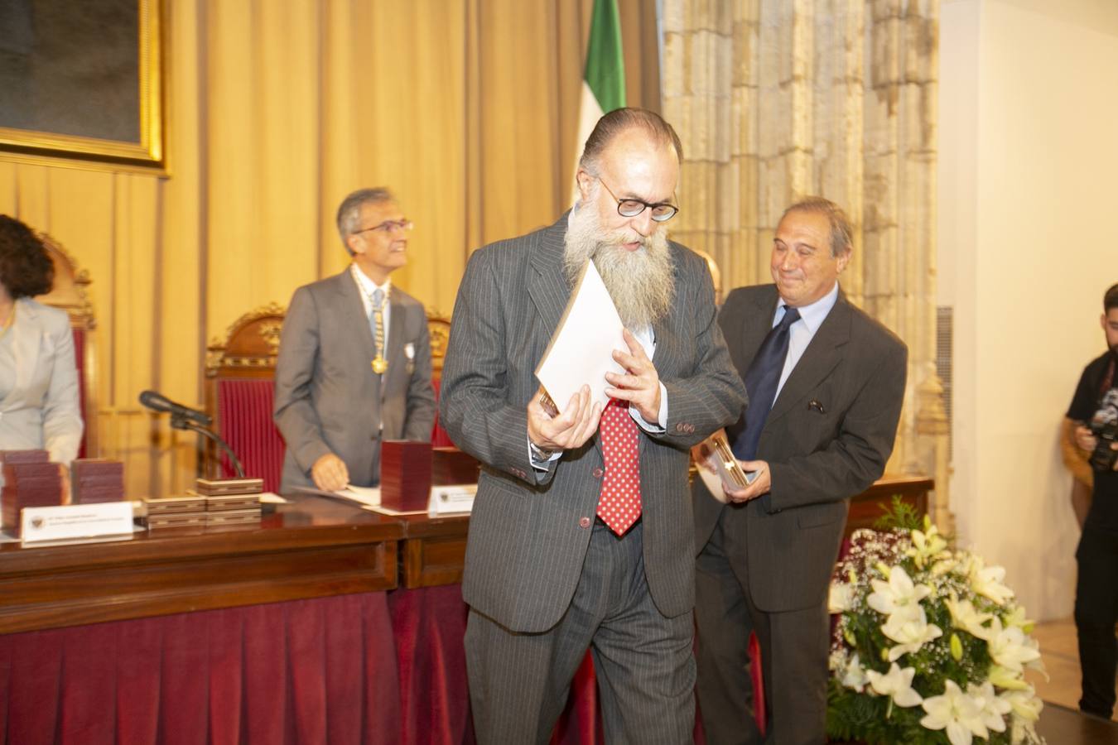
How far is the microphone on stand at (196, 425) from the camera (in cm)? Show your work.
Endpoints: (139, 393), (245, 475)
Real size ≈ 38.5 cm
Apparent size = √((245 − 139)² + (475 − 393)²) = 134 px
Focal length ≈ 970 px
Distance = focal length × real size / apparent size = 970 × 38.5 / 134 = 278.7 cm
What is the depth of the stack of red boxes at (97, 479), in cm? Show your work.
Endpoints: (70, 481), (124, 481)
Real size ≈ 13.7 cm
Apparent size = 124 − 70 = 54 px
Distance = focal length × real size / apparent size = 970 × 13.7 / 54 = 246.1 cm
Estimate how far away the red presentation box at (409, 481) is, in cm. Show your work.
Endpoints: (406, 440), (406, 512)
Real size ≈ 21.0 cm
Apparent size = 512 − 440 = 72 px
Distance = focal length × real size / apparent size = 970 × 21.0 / 72 = 282.9 cm
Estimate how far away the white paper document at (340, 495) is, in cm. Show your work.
Endpoints: (295, 493), (380, 498)
Real size ≈ 27.6 cm
Apparent size = √((380 − 295)² + (498 − 493)²) = 85 px
Distance = focal length × real size / apparent size = 970 × 27.6 / 85 = 315.0 cm
